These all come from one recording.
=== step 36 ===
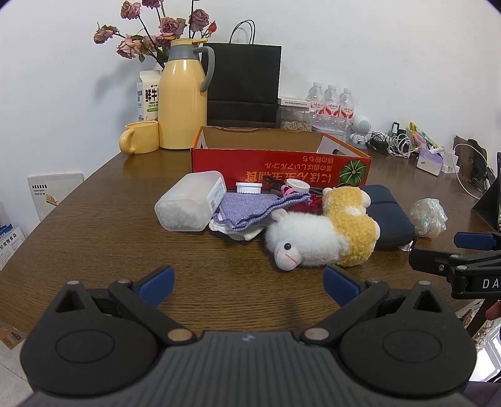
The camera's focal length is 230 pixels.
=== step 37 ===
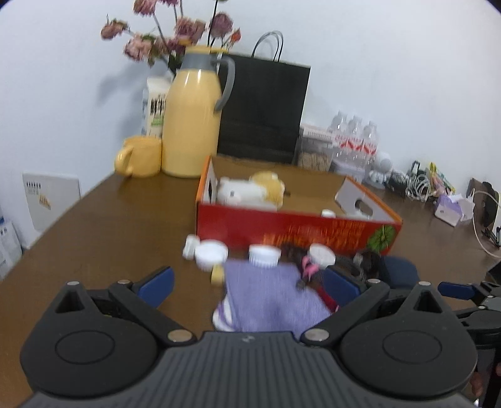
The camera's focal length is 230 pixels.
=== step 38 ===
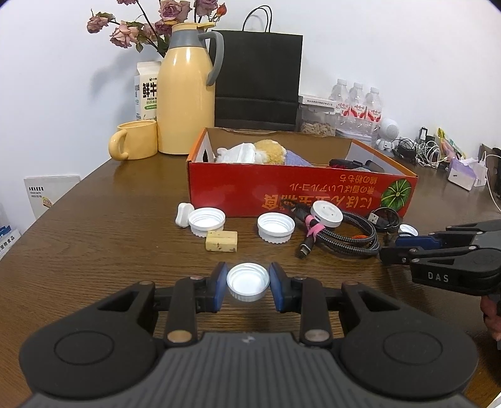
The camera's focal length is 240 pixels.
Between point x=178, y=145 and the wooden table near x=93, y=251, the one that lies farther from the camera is point x=178, y=145.
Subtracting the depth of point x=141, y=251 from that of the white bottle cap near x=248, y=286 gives -9 cm.
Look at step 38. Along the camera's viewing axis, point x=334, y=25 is 57 cm out.
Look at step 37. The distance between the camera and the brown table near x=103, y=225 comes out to 31 cm.
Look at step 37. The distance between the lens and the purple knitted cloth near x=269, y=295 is 23 cm.
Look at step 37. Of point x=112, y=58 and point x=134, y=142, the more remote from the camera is point x=112, y=58.
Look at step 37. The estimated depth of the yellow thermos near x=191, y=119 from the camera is 47 cm.
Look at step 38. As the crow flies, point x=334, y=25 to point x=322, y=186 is 67 cm.
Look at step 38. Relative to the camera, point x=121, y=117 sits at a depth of 69 cm.
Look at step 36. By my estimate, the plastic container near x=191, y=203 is 25 cm from the camera.
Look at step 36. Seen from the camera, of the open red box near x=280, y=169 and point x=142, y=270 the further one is the open red box near x=280, y=169.
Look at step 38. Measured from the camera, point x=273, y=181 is 27 cm away.
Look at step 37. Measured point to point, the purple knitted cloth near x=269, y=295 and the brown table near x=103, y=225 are 27 cm apart.
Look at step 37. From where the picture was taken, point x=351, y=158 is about 73 cm away.
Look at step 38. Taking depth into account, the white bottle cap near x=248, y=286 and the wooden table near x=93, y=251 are 19 cm apart.
